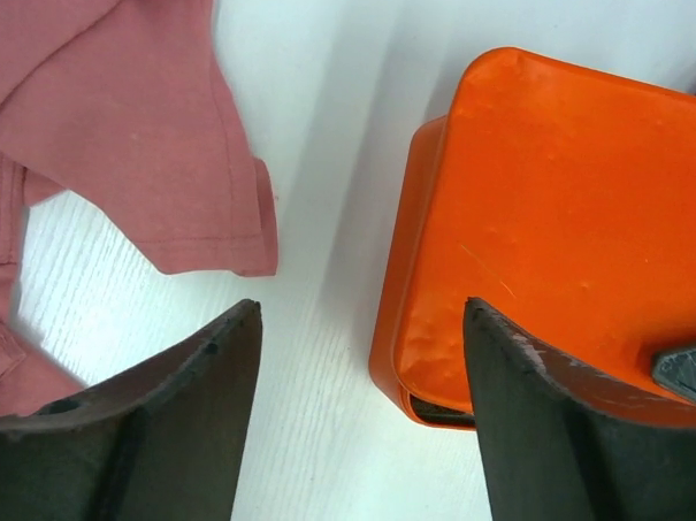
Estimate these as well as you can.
which way does the pink cloth located at (50, 86) need to move to get to the orange box located at (602, 190)? left or right?
Right.

Is advancing the gripper 8 centimetres too little to take its fingertips up to the pink cloth located at (50, 86)? Yes or no?
Yes.

Determine whether the orange box located at (602, 190) is down or up from the pink cloth located at (50, 86) in the image.
Down.

